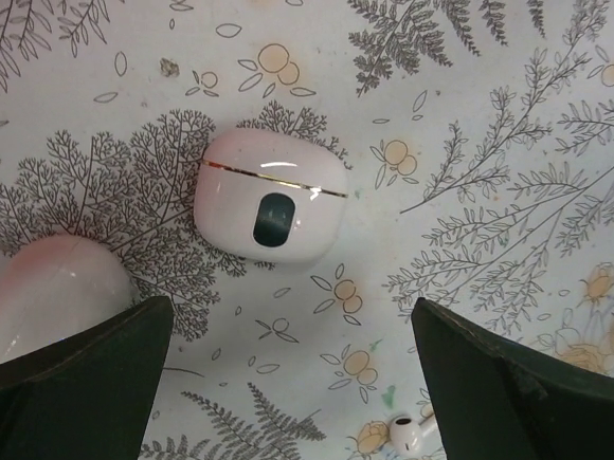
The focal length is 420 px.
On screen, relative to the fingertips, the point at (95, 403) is lower.
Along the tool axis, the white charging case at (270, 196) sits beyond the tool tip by 0.02 meters.
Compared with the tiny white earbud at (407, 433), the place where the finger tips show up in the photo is higher.
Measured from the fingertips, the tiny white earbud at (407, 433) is 0.10 meters away.
